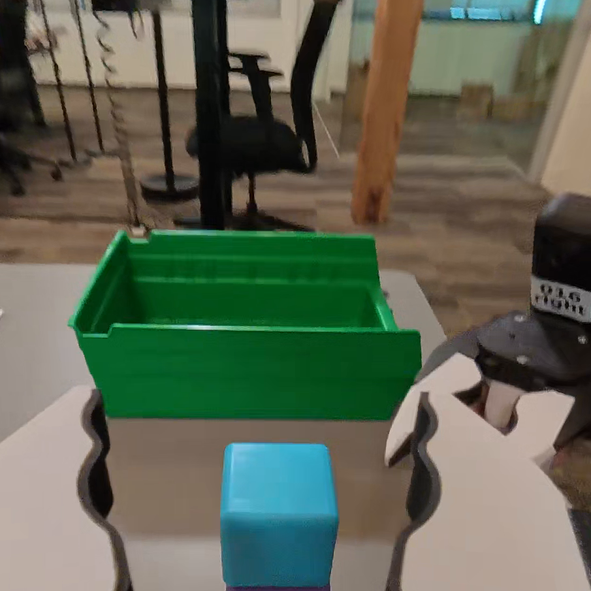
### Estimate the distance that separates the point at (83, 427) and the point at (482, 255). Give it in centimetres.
Approximately 296.8 cm.

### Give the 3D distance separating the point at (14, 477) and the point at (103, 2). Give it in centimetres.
Approximately 204.4 cm.

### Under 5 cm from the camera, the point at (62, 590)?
No.

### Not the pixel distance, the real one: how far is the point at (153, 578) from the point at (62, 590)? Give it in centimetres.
Approximately 29.7 cm.

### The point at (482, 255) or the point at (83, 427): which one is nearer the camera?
The point at (83, 427).

